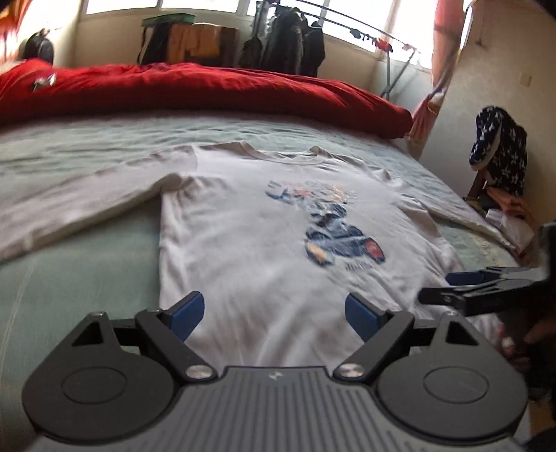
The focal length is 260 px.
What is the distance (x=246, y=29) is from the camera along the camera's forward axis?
189.6 centimetres

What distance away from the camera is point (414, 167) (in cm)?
71.2

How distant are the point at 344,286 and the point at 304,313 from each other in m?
0.06

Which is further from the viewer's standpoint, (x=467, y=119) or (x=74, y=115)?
(x=467, y=119)

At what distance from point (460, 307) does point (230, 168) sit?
0.34 meters

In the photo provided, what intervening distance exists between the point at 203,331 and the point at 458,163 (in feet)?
6.44

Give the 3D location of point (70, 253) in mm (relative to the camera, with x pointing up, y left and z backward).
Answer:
(-18, 198, -192)

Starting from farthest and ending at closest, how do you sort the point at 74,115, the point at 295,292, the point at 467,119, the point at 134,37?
1. the point at 134,37
2. the point at 467,119
3. the point at 74,115
4. the point at 295,292

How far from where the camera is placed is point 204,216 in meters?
0.28

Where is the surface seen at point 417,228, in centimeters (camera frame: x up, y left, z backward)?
(0.9, -22.7, -37.1)

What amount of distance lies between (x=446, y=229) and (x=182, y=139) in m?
0.54

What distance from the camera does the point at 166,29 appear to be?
1341mm

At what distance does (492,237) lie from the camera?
0.48 meters

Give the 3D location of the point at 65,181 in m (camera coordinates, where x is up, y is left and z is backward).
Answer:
(0.075, 0.297, -0.271)

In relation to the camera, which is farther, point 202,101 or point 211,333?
point 202,101

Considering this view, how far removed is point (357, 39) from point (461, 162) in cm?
185.7

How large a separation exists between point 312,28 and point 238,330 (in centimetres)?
230.8

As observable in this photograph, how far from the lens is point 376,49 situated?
224.6 cm

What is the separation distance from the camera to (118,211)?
24.8 cm

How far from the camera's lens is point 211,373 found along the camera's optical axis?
0.201 feet

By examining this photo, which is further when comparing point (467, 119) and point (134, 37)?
point (134, 37)

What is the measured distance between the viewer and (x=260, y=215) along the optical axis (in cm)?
30.5

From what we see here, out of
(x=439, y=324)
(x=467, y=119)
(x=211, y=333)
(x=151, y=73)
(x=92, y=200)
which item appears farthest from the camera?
(x=467, y=119)
